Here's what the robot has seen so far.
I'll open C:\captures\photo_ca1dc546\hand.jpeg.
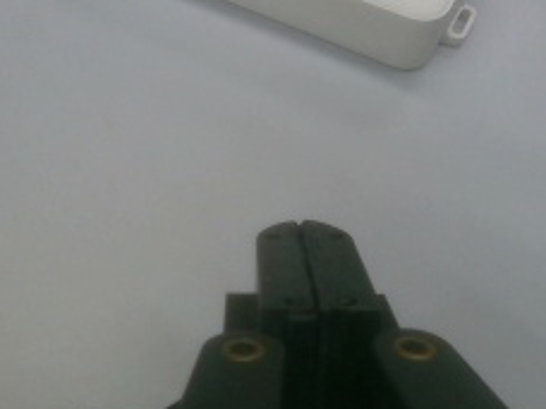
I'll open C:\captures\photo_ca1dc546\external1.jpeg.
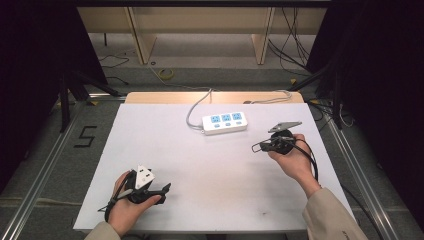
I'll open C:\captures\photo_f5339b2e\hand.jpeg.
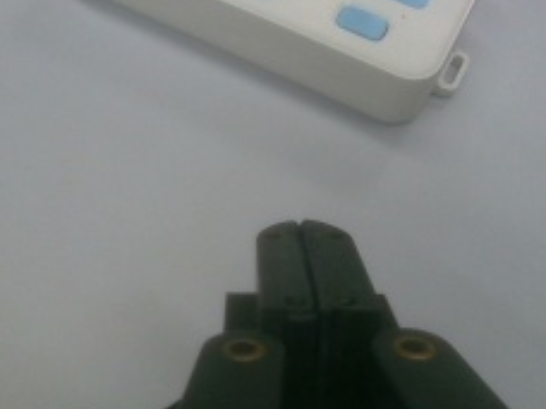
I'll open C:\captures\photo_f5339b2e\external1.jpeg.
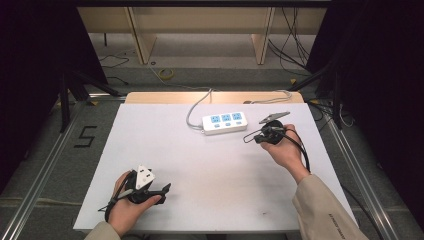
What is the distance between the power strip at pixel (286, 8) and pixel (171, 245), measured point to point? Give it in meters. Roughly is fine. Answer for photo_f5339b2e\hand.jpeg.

From the power strip at pixel (286, 8) to pixel (171, 245) it is 0.10 m.

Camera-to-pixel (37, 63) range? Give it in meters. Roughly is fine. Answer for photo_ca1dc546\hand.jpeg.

Along the camera's viewing axis, pixel (37, 63) is 0.22 m out.

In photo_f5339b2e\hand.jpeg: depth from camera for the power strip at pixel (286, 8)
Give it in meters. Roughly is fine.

The distance between the lens and the power strip at pixel (286, 8) is 0.19 m.

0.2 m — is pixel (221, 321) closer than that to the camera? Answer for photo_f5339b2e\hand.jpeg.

Yes.

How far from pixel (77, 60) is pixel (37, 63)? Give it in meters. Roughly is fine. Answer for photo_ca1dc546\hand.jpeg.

The segment joining pixel (37, 63) and pixel (77, 60) has a length of 0.02 m.

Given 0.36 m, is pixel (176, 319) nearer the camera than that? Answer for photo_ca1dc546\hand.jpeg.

Yes.

